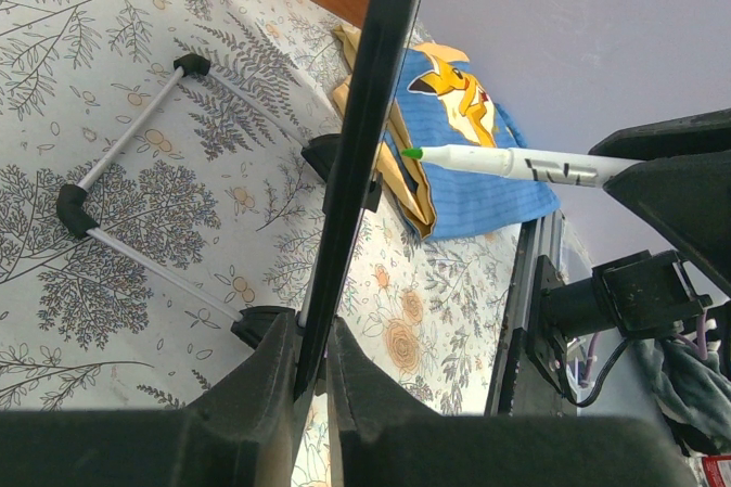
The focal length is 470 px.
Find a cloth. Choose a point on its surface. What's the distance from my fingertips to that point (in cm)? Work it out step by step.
Where the fingertips would meet: pixel (313, 324), depth ≈ 14.9 cm
Cloth: pixel (705, 401), depth ≈ 73.6 cm
Ahead = object depth - fingertip depth = 73.6 - 14.9 = 58.7 cm
Right of the fingertips ≈ 61.8 cm
Down from the fingertips ≈ 19.9 cm
Straight-line distance = √(ahead² + right² + down²) = √(58.7² + 61.8² + 19.9²) = 87.5 cm
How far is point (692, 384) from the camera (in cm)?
74.3
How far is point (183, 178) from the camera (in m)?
0.266
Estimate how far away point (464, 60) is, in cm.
66.2
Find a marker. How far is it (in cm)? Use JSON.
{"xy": [514, 163], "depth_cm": 15.0}
